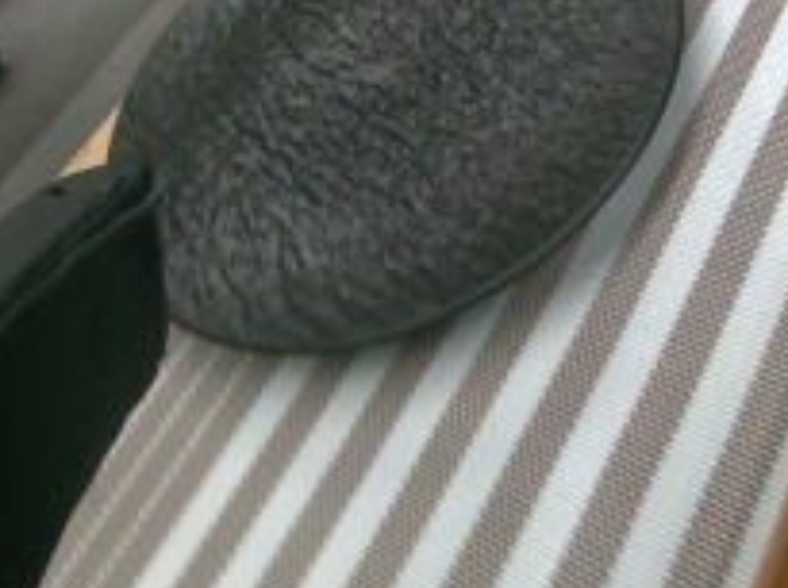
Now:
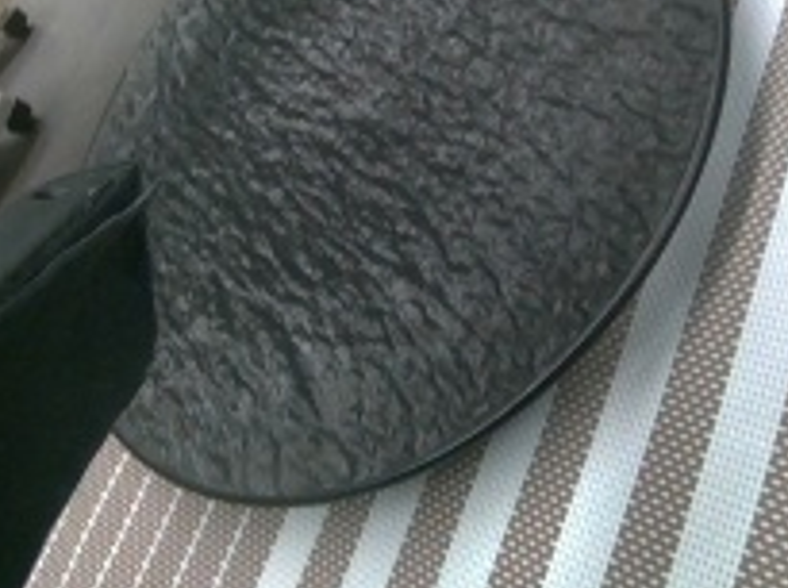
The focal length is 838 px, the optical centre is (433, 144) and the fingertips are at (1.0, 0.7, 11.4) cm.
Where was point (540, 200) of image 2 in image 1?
[517, 160]
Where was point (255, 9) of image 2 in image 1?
out of view
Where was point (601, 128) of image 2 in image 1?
[572, 114]
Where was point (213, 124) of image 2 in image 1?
[250, 70]
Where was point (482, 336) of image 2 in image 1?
[456, 250]
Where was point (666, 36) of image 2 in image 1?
[634, 55]
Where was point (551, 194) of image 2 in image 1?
[526, 156]
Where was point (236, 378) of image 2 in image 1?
[251, 263]
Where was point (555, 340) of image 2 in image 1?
[515, 257]
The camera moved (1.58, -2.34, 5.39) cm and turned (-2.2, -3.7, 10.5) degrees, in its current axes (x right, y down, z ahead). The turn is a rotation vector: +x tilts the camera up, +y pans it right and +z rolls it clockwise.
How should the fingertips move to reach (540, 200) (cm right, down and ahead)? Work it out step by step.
Same point in image 1: (517, 160)
Lens distortion: small
Corrected for the turn = (517, 160) rotated by (2.2, 3.7, -10.5) degrees = (570, 107)
Shift in y = 107 - 200 = -93 px
Pixels from centre = 107 - 144 = -37 px
Depth = (focal length * move down - pixels from centre * move ahead) / shift = (838 * (-2.34) - (-37) * 5.39) / (-93) = (-1960.92 - (-199.43)) / (-93) = -1761.49 / (-93) = 18.9 cm
Right of the camera = (x - centre x) * depth / focal length = (540 - 433) * 18.9 / 838 = 2.4 cm
Down from the camera = (y - centre y) * depth / focal length = (200 - 144) * 18.9 / 838 = 1.3 cm
Offset = (right, down, depth) - fingertips = (2.4, 1.3, 18.9) - (1.0, 0.7, 11.4) = (1.4, 0.6, 7.5) cm
Between the fingers? no
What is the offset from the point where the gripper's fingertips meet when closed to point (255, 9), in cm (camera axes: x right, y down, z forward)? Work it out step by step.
Same point in image 1: out of view, so can't triangulate
Estimated depth: about 28.3 cm
Right of the camera = (x - centre x) * depth / focal length = (255 - 433) * 28.3 / 838 = -6.0 cm
Down from the camera = (y - centre y) * depth / focal length = (9 - 144) * 28.3 / 838 = -4.6 cm
Offset = (right, down, depth) - fingertips = (-6.0, -4.6, 28.3) - (1.0, 0.7, 11.4) = (-7.0, -5.3, 16.9) cm
Between the fingers? no
